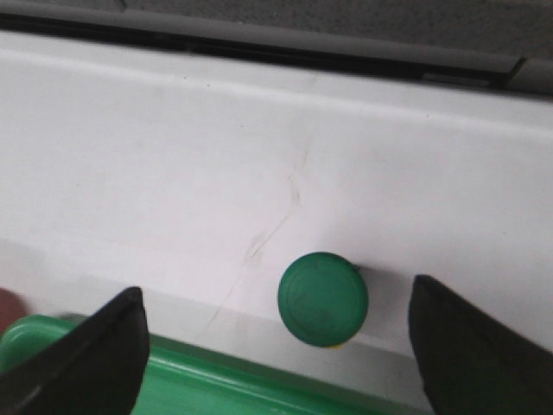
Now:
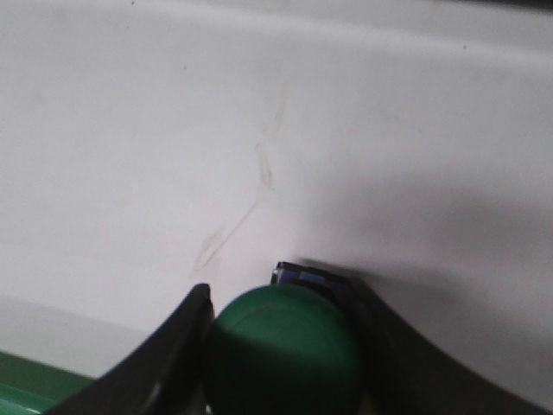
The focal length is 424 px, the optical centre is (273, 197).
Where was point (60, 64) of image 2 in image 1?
[157, 121]
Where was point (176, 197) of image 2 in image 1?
[233, 210]
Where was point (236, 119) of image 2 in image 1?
[275, 159]
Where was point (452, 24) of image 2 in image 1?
[419, 101]
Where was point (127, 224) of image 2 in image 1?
[199, 228]
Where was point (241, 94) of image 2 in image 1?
[279, 143]
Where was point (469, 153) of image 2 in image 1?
[432, 183]
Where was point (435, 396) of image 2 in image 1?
on the gripper
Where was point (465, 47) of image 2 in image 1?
[428, 115]
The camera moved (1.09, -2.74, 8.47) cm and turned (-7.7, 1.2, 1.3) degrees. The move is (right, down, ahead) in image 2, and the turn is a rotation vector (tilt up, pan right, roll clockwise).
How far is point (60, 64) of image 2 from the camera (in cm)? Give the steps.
In image 1: (157, 121)
Lens distortion: small
Without the rotation = (157, 121) rotated by (7.7, -1.2, -1.3) degrees = (141, 63)
Disparity in x = 141 - 60 = 81 px
Pixels from centre = 141 - 273 = -132 px
Depth = (focal length * move right - pixels from centre * move ahead) / disparity = (424 * 1.09 - (-132) * 8.47) / 81 = (462.16 - (-1118.04)) / 81 = 1580.2 / 81 = 19.5 cm
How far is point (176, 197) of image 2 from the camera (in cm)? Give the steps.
In image 1: (233, 210)
Lens distortion: small
Without the rotation = (233, 210) rotated by (7.7, -1.2, -1.3) degrees = (223, 154)
Disparity in x = 223 - 176 = 47 px
Pixels from centre = 223 - 273 = -50 px
Depth = (focal length * move right - pixels from centre * move ahead) / disparity = (424 * 1.09 - (-50) * 8.47) / 47 = (462.16 - (-423.5)) / 47 = 885.66 / 47 = 18.8 cm
